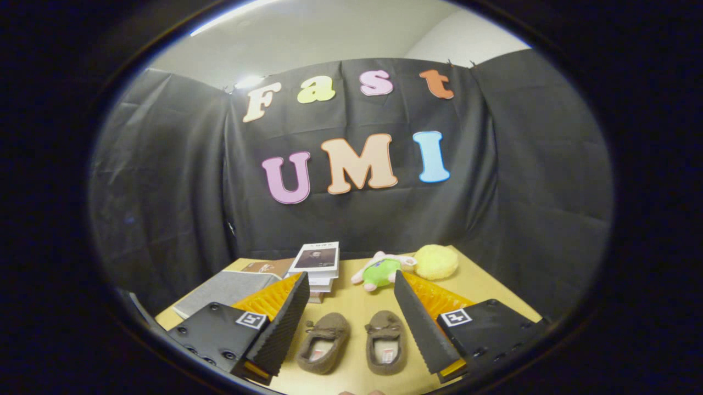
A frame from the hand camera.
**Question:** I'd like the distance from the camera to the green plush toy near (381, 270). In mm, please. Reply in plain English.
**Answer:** Along the camera's viewing axis, the green plush toy near (381, 270) is 551 mm out.

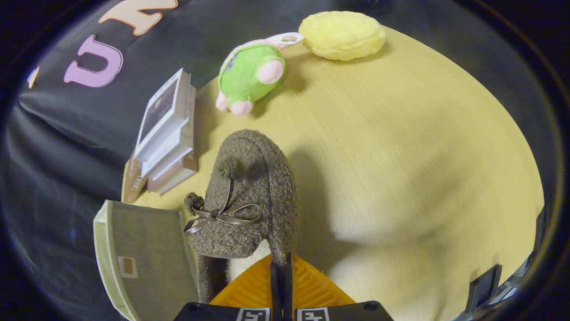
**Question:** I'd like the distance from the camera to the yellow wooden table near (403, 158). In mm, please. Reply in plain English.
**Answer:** Along the camera's viewing axis, the yellow wooden table near (403, 158) is 217 mm out.

